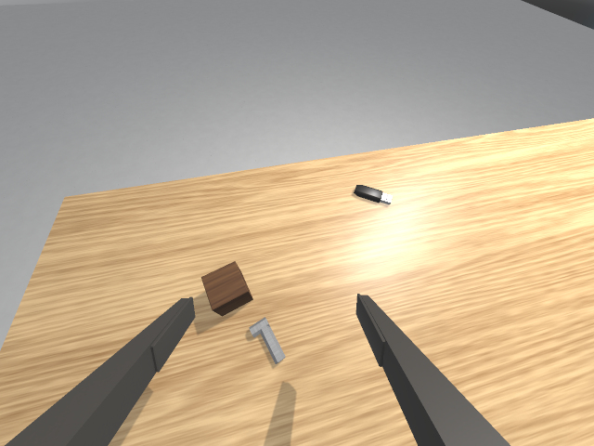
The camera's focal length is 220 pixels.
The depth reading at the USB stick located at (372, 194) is 253mm.
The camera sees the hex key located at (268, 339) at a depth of 173mm.
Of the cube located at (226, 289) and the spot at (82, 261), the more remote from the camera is the spot at (82, 261).
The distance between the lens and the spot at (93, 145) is 1404mm.
